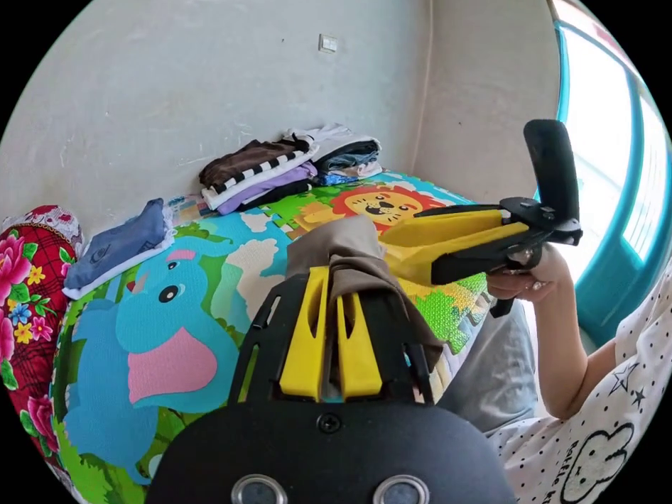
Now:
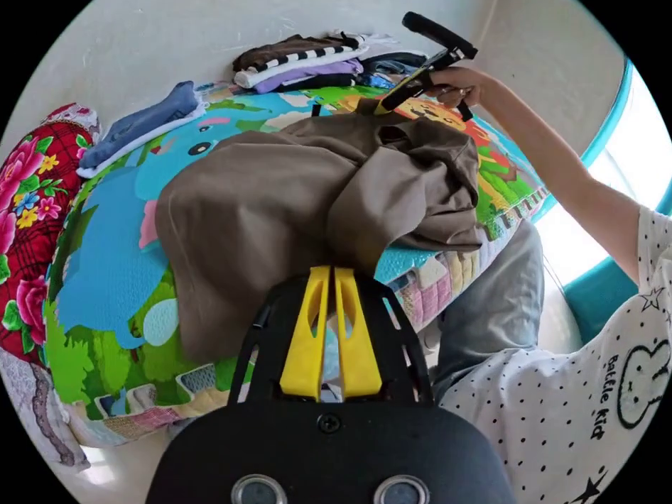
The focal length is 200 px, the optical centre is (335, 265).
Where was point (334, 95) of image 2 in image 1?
[291, 208]
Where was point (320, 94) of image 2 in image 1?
[278, 210]
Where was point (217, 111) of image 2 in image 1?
[184, 240]
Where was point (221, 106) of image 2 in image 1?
[188, 233]
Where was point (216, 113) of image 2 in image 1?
[183, 243]
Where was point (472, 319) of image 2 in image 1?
[463, 404]
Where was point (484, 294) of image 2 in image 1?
[471, 376]
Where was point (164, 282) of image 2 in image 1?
[159, 438]
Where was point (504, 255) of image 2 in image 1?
[483, 335]
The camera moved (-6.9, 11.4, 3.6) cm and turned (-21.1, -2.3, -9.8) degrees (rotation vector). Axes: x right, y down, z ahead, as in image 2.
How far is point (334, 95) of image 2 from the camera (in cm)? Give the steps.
Same point in image 1: (291, 208)
Lens distortion: too large to triangulate
Depth ≈ 52.2 cm
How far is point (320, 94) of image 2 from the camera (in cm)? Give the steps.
Same point in image 1: (278, 210)
Lens distortion: too large to triangulate
Depth ≈ 51.6 cm
